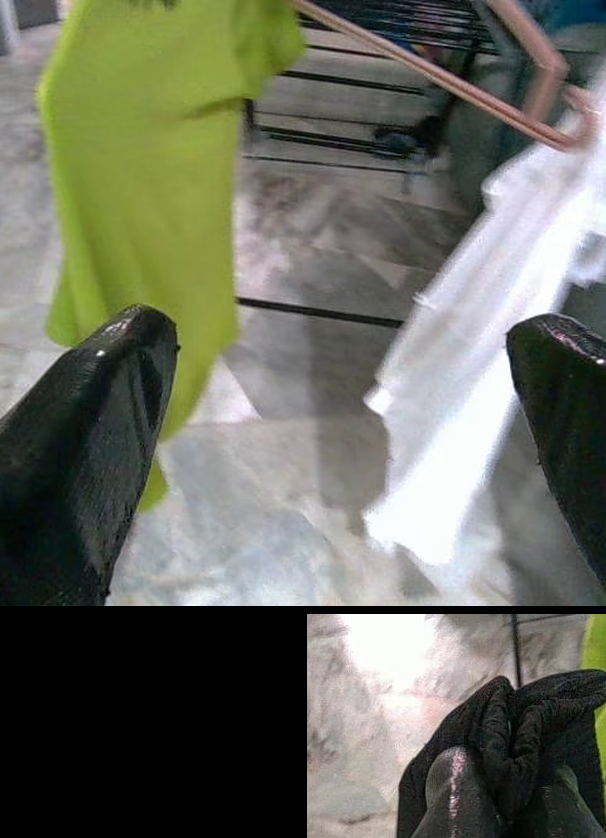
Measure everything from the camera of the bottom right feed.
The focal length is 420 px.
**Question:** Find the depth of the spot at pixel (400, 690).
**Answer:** It's 130.4 centimetres away.

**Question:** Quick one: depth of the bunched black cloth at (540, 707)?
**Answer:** Maybe 8.9 centimetres.

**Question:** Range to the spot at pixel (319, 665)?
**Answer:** About 146.5 centimetres.

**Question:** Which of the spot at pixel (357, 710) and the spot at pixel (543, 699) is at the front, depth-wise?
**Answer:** Closer: the spot at pixel (543, 699)

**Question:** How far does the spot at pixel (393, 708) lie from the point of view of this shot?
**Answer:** 124.1 centimetres, roughly.

